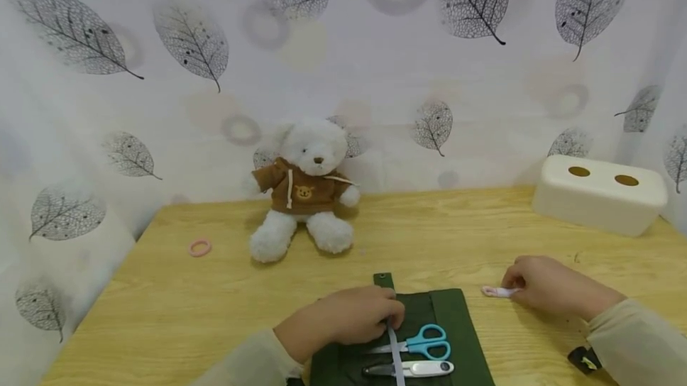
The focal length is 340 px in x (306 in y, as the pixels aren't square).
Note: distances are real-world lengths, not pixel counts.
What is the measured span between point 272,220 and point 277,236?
0.039 meters

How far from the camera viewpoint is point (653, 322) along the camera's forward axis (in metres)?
0.336

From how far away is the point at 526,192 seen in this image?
691mm

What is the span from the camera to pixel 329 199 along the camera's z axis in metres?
0.637

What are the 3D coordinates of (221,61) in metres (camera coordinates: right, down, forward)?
(-0.200, -0.237, 0.548)

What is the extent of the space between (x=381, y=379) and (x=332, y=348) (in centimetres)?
7.7

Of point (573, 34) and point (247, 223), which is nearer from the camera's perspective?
point (573, 34)

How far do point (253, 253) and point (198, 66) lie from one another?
13.86 inches

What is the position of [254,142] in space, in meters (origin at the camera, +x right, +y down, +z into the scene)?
(-0.175, -0.109, 0.658)

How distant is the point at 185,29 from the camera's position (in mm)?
509

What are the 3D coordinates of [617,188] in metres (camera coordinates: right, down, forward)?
(0.460, -0.009, 0.557)

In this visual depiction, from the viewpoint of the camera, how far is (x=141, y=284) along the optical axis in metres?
0.587

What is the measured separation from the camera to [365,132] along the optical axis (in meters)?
0.652

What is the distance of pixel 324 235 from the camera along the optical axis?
22.68 inches

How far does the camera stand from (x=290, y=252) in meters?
0.613

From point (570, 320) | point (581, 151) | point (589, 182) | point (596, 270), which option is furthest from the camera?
point (581, 151)

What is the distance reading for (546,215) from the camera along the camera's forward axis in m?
0.628

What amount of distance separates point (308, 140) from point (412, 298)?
32.5 cm

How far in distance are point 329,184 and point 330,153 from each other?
0.077 m

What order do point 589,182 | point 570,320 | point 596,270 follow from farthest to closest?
point 589,182
point 596,270
point 570,320

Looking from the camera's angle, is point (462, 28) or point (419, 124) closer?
point (462, 28)

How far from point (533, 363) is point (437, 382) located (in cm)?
12.7

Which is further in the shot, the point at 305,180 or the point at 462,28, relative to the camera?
the point at 305,180
